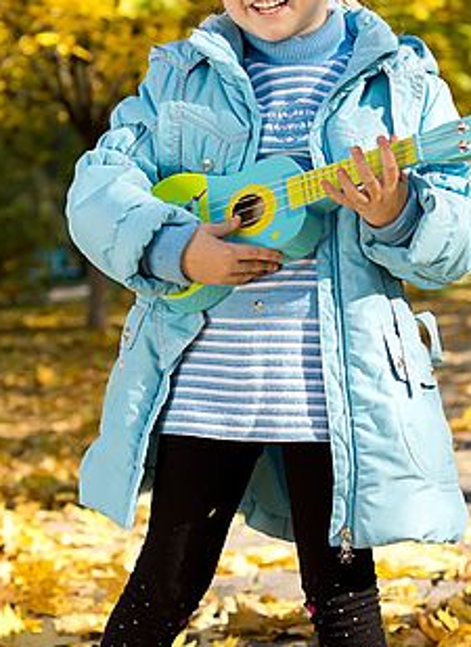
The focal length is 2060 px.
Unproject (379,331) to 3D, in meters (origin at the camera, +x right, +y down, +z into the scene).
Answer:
(0.24, 0.01, 3.44)

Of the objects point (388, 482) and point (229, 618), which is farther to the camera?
point (229, 618)

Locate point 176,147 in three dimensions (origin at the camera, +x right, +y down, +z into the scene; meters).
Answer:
(-0.10, -0.31, 3.60)

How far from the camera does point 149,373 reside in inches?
140

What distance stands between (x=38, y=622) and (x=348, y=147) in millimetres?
2527

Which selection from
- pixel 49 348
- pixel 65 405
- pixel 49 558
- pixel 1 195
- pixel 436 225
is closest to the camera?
pixel 436 225

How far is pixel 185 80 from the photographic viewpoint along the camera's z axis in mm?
3613

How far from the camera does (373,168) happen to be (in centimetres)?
330

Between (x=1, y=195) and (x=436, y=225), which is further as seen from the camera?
(x=1, y=195)

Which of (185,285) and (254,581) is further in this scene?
(254,581)

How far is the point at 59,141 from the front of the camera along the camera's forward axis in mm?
25679

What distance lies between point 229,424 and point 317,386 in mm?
161

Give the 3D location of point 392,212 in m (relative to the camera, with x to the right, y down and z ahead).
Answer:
(0.25, -0.18, 3.31)

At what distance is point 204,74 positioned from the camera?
362 cm

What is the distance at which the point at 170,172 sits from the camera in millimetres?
3624

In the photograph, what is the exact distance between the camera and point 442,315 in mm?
18849

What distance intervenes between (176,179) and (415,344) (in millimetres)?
504

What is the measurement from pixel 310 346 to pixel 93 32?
10133 mm

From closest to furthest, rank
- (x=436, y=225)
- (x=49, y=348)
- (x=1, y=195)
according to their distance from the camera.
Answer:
1. (x=436, y=225)
2. (x=49, y=348)
3. (x=1, y=195)

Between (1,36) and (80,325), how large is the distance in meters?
4.94

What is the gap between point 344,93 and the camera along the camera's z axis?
11.5ft

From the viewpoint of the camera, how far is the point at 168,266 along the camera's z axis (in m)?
3.46

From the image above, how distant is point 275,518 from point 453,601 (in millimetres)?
1720
